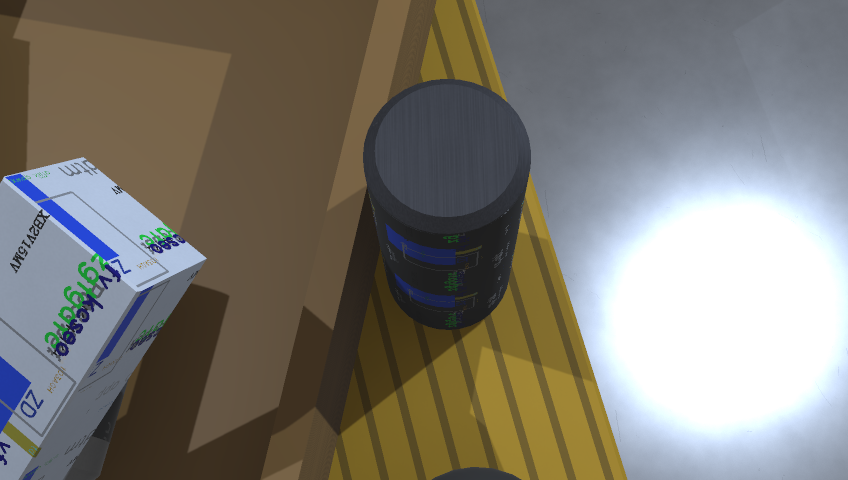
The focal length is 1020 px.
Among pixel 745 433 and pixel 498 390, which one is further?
pixel 745 433

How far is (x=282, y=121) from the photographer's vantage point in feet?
1.529

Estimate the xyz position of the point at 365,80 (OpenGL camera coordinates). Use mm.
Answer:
(-22, 61, -391)

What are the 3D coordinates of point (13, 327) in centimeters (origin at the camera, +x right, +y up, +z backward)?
(-11.6, -2.5, -28.9)

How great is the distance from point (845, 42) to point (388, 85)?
41.68 inches

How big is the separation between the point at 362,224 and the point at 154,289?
0.374 feet

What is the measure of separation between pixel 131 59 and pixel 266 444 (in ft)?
0.633

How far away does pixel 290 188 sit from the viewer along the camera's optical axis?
1.494ft

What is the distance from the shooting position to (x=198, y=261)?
0.304 metres

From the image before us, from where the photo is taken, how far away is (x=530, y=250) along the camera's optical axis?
17.58 inches

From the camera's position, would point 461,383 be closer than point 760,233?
Yes

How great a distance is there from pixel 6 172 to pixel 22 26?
7.5 cm

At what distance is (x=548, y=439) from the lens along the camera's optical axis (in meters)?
0.420

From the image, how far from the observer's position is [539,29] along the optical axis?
1.296 metres

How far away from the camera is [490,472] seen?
371mm

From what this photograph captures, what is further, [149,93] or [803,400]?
[803,400]

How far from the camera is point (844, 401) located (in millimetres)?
1137

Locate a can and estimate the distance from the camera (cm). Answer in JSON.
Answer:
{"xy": [447, 198], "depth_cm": 31.2}
